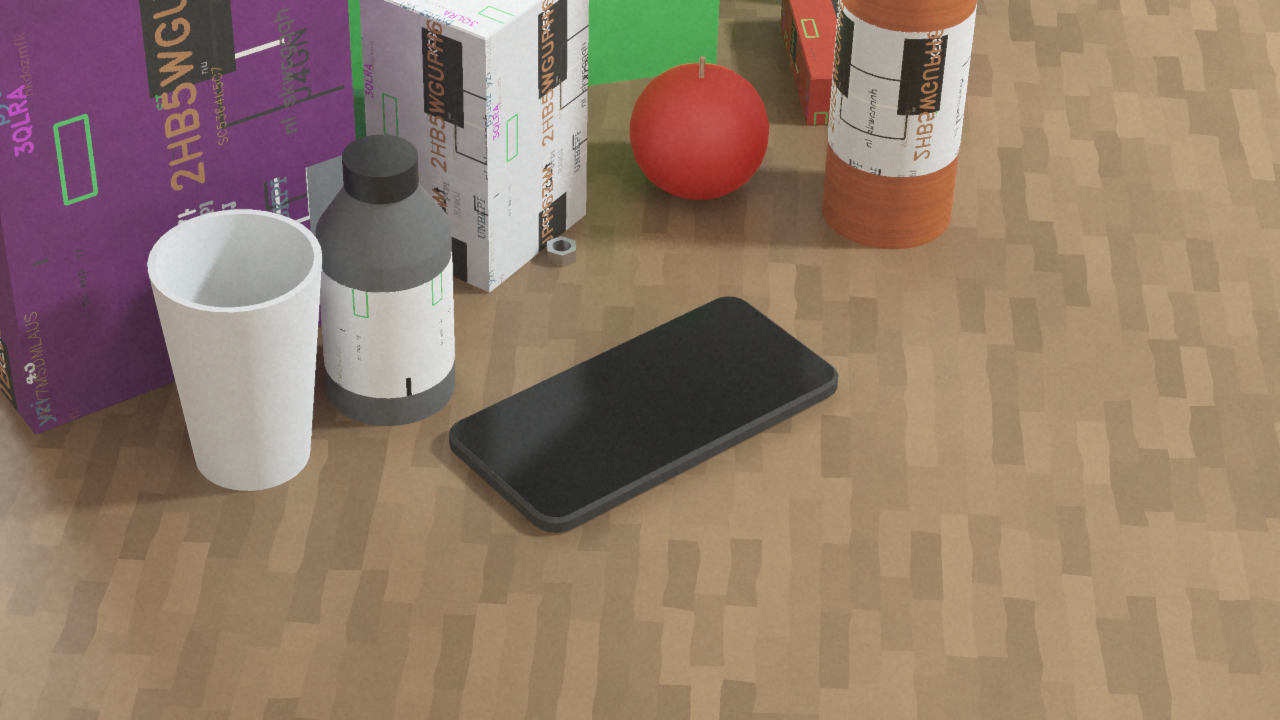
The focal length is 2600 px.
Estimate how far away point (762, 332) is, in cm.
112.2
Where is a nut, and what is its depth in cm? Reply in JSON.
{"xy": [561, 251], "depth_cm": 116.7}
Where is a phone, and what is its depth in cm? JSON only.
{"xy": [641, 413], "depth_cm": 107.7}
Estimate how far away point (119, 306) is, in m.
1.059
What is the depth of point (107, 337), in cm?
106.4
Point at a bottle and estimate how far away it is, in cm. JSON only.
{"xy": [386, 289], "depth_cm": 103.6}
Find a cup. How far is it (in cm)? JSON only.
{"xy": [245, 348], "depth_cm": 99.1}
